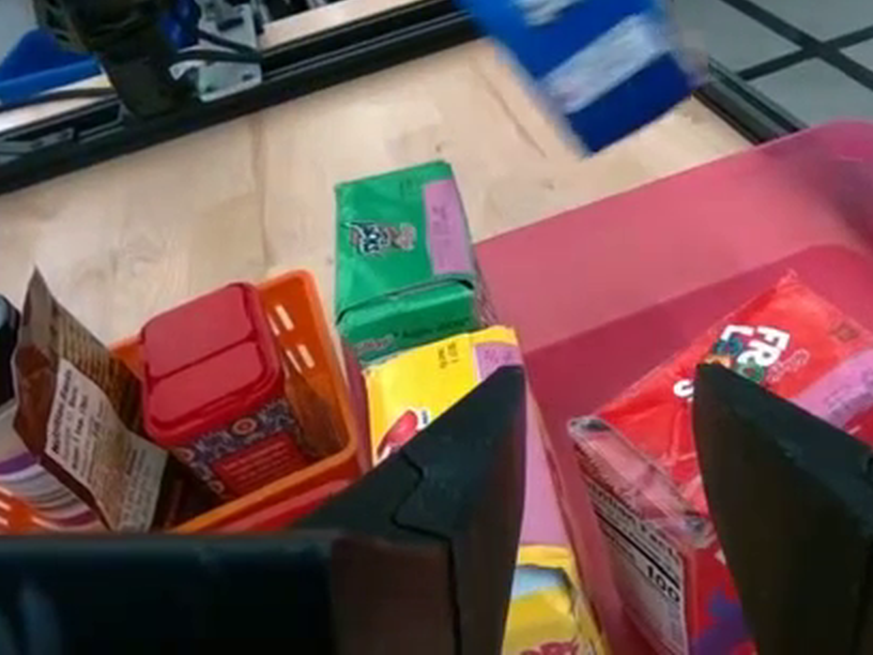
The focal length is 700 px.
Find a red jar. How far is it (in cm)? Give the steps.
Pixel: (225, 397)
Edge pixels: (146, 431), (285, 365)
Apparent span = sqrt((285 - 146)**2 + (431 - 365)**2) = 154 px
True span ~ 4.9 cm
Depth = focal length * true span / apparent span = 700 * 4.9 / 154 = 22.3 cm
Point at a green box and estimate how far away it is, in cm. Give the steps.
Pixel: (411, 290)
Edge pixels: (336, 277), (469, 244)
Apparent span = sqrt((469 - 336)**2 + (277 - 244)**2) = 137 px
True span ~ 4.1 cm
Depth = focal length * true span / apparent span = 700 * 4.1 / 137 = 20.9 cm
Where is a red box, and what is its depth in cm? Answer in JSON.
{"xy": [790, 343], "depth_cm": 15.9}
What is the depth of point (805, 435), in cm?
7.8
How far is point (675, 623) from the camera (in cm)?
17.2
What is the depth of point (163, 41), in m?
0.53
